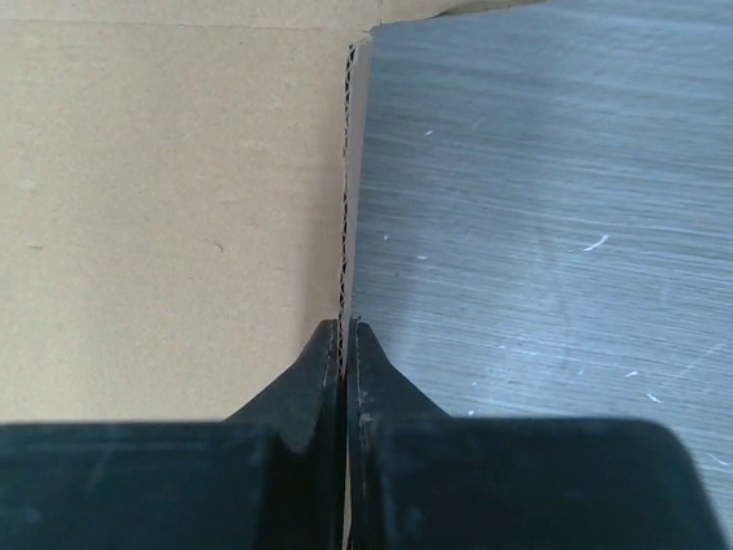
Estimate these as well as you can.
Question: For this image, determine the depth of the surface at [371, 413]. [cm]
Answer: 8.2 centimeters

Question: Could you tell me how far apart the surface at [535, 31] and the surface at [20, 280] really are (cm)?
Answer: 31.5 centimeters

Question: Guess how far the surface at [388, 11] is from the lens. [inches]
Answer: 9.7 inches

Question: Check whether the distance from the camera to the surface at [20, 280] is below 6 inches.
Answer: no

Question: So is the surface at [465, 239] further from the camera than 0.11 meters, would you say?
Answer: yes

